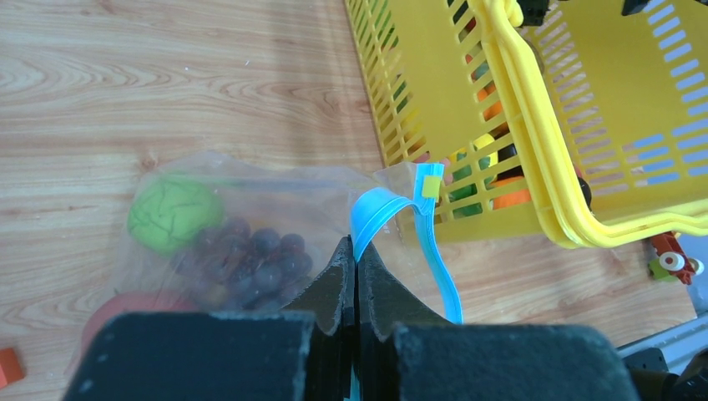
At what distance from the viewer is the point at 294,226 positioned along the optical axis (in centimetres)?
37.7

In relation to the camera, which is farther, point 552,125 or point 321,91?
point 321,91

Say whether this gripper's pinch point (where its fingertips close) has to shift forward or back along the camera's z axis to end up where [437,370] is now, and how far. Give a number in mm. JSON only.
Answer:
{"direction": "back", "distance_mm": 119}

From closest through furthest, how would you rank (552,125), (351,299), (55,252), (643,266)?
(351,299) → (552,125) → (55,252) → (643,266)

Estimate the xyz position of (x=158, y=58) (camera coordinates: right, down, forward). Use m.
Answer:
(-0.207, -0.149, 0.366)

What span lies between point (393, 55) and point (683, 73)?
33.2 centimetres

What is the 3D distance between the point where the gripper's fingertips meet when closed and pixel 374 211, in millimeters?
24

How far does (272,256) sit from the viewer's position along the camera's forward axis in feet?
1.16

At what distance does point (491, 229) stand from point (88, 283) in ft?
1.07

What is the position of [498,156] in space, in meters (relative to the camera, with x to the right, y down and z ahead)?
(0.098, -0.034, 0.256)

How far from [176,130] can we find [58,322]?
0.19 m

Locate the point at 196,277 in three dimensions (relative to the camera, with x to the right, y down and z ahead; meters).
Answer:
(-0.151, 0.068, 0.330)

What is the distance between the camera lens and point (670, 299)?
1.895ft

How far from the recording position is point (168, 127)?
353 millimetres

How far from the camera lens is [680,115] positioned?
1.323ft

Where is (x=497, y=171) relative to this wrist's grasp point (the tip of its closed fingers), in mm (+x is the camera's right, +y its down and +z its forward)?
(94, -39, 95)

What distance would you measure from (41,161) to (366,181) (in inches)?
11.90

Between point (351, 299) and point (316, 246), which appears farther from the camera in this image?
point (316, 246)

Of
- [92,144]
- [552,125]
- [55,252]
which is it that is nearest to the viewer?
[552,125]

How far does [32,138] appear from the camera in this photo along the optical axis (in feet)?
1.01

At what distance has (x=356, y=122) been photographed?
43.8cm

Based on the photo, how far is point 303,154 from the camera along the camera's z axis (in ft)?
1.31

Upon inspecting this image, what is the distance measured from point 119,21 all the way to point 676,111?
0.61m

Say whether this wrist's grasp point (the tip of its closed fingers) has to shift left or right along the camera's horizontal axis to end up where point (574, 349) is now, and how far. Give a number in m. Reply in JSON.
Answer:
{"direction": "right", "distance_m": 0.021}

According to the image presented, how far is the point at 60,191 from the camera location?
30.5cm

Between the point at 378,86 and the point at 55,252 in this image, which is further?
the point at 378,86

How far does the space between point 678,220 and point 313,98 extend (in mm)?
350
